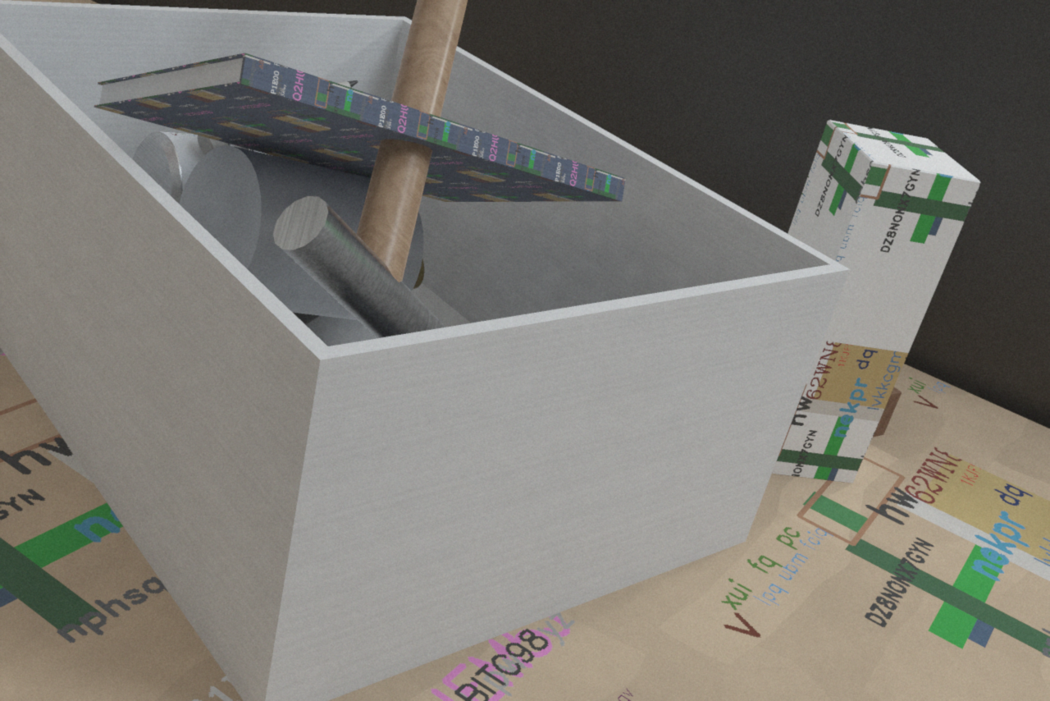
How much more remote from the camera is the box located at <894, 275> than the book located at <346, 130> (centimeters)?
12.0
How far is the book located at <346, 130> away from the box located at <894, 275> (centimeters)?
32.2
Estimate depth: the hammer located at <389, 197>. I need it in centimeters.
53.8
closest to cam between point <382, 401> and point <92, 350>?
point <382, 401>
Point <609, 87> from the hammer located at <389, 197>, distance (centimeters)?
51.6
